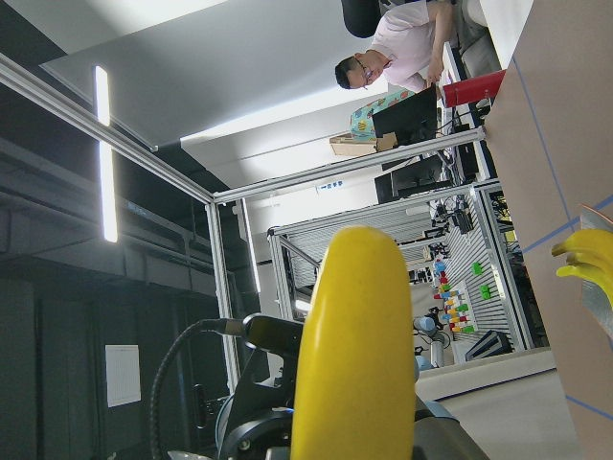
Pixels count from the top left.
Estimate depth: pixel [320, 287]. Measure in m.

0.161

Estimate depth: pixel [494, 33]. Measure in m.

1.359

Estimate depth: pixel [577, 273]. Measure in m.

0.710

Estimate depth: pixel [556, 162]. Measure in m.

0.889

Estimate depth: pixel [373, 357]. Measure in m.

0.143

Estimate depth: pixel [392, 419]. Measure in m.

0.138

